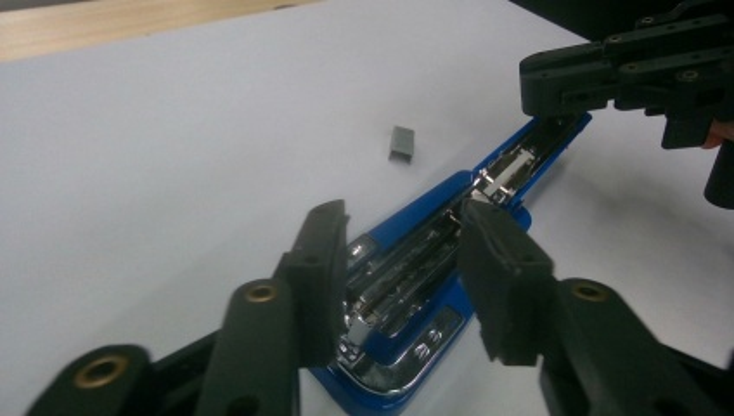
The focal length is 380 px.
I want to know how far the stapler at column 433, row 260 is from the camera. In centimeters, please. 14.2 cm.
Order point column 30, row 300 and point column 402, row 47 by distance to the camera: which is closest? Point column 30, row 300.
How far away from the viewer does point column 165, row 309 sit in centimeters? 13.6 cm.
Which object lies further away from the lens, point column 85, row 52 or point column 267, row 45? Point column 267, row 45.
